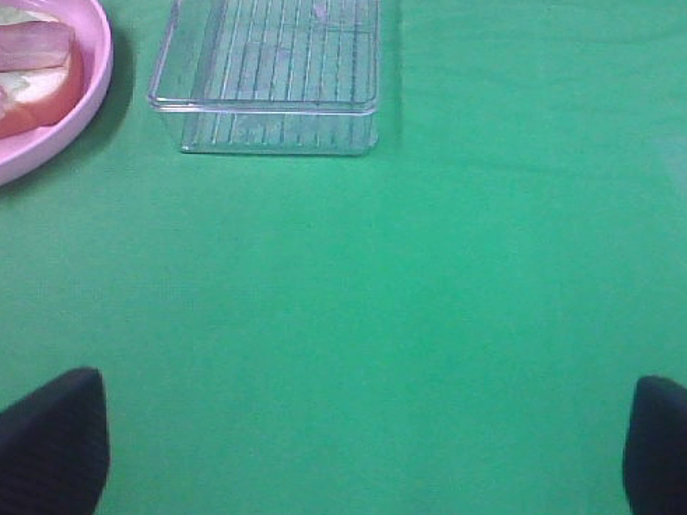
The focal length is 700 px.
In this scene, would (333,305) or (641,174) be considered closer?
(333,305)

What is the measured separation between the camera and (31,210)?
409 millimetres

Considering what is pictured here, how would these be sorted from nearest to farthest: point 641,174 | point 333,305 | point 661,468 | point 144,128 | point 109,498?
point 661,468 → point 109,498 → point 333,305 → point 641,174 → point 144,128

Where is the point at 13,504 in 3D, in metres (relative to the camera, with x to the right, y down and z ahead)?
(-0.042, 0.031, 0.093)

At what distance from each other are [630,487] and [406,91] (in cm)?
37.1

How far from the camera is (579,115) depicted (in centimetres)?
44.3

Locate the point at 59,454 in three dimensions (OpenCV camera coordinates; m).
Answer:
(-0.041, 0.028, 0.104)

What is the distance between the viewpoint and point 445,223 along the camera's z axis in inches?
15.68

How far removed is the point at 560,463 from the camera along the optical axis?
1.053 ft

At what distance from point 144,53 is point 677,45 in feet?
1.21

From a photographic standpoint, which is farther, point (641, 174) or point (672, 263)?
point (641, 174)

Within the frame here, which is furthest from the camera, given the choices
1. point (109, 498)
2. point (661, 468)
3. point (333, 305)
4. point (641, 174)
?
point (641, 174)

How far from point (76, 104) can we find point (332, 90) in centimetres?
16.2

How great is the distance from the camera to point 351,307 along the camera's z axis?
369 millimetres

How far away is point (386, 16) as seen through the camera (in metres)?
0.50

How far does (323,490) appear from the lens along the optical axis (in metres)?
0.32

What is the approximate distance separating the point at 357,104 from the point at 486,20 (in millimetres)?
162

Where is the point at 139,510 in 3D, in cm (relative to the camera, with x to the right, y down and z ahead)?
(-8.9, 11.1, 31.6)

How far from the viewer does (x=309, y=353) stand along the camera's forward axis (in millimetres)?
355

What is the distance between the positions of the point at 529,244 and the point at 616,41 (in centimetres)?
19.3

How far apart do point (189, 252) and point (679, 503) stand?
0.32m

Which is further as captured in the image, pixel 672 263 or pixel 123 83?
pixel 123 83

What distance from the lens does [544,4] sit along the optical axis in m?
0.51
